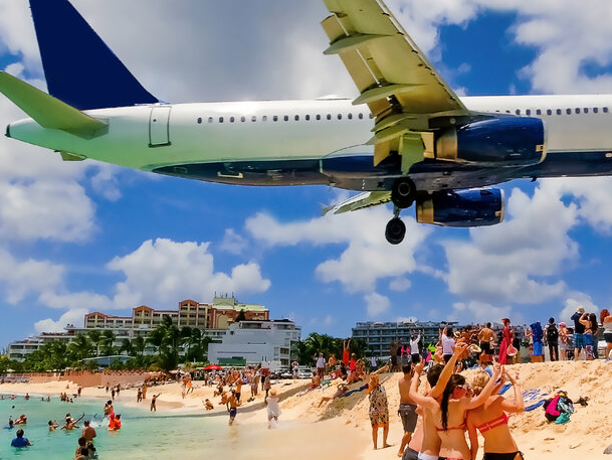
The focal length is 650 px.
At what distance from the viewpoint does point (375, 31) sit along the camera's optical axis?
1456 centimetres

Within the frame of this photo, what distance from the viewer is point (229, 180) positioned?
70.8 feet

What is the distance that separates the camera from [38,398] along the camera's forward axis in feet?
266

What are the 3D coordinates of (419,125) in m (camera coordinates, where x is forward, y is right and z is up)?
(17.45, 3.08, 2.83)

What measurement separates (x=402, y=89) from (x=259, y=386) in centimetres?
3422

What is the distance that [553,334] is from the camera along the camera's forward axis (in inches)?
705

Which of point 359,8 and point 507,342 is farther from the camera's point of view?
point 507,342

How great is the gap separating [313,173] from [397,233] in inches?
133

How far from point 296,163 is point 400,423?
8281 millimetres

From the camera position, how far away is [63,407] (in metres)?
58.8

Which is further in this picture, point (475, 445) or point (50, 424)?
point (50, 424)

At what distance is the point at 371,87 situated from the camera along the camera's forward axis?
54.7ft

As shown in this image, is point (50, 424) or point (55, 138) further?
point (50, 424)

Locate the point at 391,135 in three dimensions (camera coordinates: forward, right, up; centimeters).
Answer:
(1784, 236, 260)

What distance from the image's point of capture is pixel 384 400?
579 inches

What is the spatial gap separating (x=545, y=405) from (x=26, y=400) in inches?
2864

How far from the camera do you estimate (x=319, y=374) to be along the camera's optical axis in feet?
110

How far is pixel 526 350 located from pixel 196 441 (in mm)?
11563

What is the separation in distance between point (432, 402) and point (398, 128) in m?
12.9

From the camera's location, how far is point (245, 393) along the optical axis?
151 feet

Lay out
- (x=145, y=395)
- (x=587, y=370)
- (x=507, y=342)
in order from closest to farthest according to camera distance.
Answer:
(x=587, y=370) < (x=507, y=342) < (x=145, y=395)

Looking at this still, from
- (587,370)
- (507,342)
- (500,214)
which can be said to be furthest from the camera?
(500,214)

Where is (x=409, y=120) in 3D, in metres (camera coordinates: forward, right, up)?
(17.37, 2.79, 2.95)
